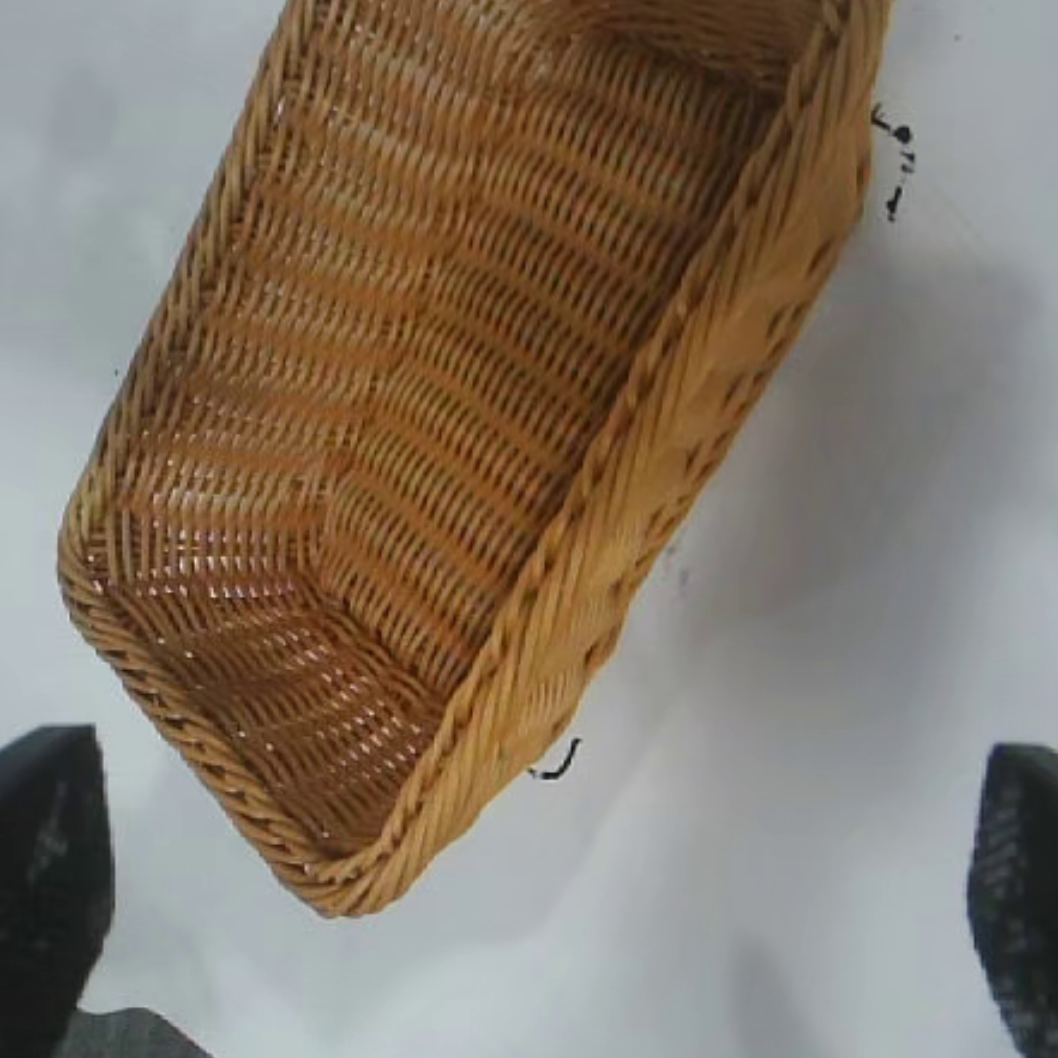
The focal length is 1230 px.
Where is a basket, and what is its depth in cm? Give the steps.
Location: (529, 212)
Opposite edges: (184, 247), (707, 478)
Size in pixels = √((707 − 184)² + (478 − 247)²) = 572 px
Physical size ≈ 17.7 cm
Distance = focal length × physical size / size in pixels = 1230 × 17.7 / 572 = 38.1 cm
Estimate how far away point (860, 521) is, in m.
0.335
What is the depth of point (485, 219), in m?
0.414
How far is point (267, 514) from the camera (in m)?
0.424
